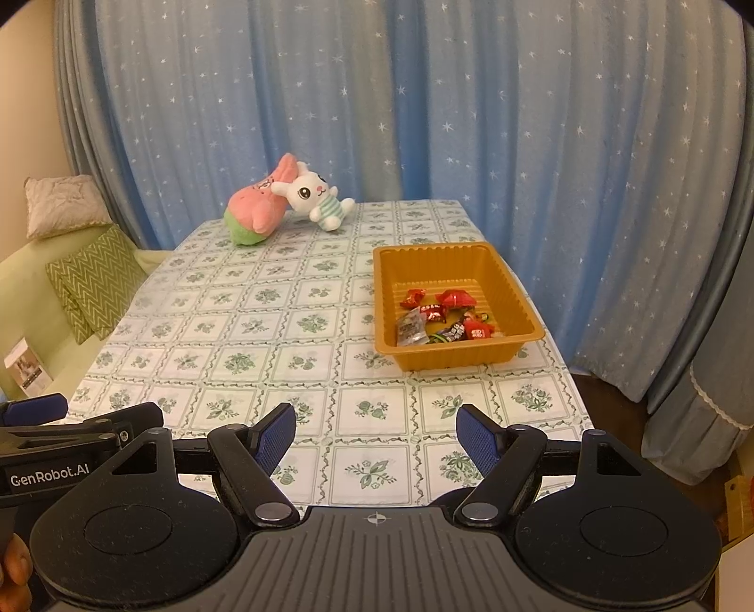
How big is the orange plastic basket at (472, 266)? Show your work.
Actual size: about 21.1 cm
Edges: (375, 310), (527, 300)
Size in pixels = sqrt((527 - 375)^2 + (310 - 300)^2) = 152 px
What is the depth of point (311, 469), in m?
0.36
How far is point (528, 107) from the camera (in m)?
0.76
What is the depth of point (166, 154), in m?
1.11
